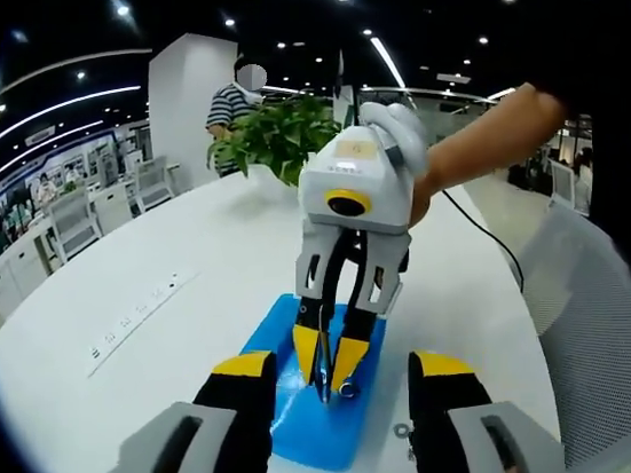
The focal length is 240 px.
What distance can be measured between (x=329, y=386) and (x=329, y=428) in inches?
2.40

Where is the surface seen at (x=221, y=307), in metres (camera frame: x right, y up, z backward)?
(-0.143, -0.104, -0.333)

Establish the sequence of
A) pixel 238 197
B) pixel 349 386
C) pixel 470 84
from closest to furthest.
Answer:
pixel 349 386 → pixel 238 197 → pixel 470 84

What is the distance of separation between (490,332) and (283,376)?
264 mm

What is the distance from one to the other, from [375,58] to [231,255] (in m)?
5.282

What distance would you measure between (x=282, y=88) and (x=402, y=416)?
5705 mm

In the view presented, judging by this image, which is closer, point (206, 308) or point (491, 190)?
point (206, 308)

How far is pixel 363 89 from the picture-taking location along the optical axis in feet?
16.622

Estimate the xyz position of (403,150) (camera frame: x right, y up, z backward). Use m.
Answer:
(0.050, 0.051, -0.129)

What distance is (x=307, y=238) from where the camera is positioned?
7.57 inches

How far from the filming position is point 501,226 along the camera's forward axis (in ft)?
7.136

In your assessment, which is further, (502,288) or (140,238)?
(140,238)

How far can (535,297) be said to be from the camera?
278mm

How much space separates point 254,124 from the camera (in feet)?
2.050

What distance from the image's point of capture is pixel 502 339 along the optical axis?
22.1cm

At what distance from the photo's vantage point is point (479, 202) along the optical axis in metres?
2.891

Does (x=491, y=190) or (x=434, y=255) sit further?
(x=491, y=190)

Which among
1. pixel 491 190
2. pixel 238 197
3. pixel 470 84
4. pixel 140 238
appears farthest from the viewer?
pixel 470 84

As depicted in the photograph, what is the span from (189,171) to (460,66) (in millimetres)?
5464

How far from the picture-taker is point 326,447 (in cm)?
15.0

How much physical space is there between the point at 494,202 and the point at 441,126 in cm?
300.4

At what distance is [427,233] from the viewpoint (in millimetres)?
502

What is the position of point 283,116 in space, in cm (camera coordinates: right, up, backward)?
(-9.8, 34.4, -63.2)
